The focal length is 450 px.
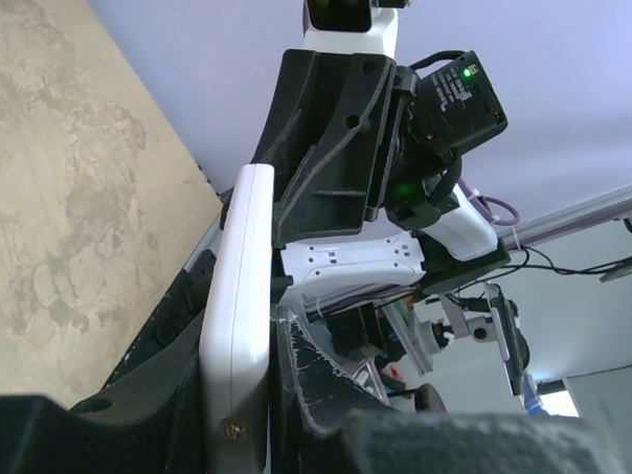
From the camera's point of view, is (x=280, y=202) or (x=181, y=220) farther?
(x=181, y=220)

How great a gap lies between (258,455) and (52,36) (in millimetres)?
651

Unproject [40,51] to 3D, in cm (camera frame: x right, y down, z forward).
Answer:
(-34.8, -23.4, 53.2)

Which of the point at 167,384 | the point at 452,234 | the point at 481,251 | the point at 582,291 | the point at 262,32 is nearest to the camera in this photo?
the point at 167,384

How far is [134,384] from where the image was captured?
80 mm

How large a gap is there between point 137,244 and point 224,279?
1.616 ft

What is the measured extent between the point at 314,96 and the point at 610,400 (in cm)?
362.8

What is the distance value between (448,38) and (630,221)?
423 millimetres

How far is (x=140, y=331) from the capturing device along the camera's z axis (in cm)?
51.8

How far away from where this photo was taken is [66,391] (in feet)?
1.33

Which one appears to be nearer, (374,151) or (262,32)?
(374,151)

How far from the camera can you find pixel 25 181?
1.461ft

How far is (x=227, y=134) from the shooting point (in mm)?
795

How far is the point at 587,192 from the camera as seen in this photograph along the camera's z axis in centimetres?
77.8

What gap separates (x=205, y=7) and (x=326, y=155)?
0.58m

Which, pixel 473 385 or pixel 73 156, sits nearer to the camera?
pixel 73 156

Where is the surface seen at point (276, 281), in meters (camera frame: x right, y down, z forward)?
(-0.049, 0.055, 0.545)

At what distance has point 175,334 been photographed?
557 mm

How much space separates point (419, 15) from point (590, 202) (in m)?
0.42

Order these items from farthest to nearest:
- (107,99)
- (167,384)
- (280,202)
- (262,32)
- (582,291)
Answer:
(582,291) > (262,32) > (107,99) > (280,202) > (167,384)

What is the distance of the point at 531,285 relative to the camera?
2.75m

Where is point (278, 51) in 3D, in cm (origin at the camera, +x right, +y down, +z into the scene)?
(-6.1, -29.5, 71.3)

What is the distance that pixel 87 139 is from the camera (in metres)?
0.55
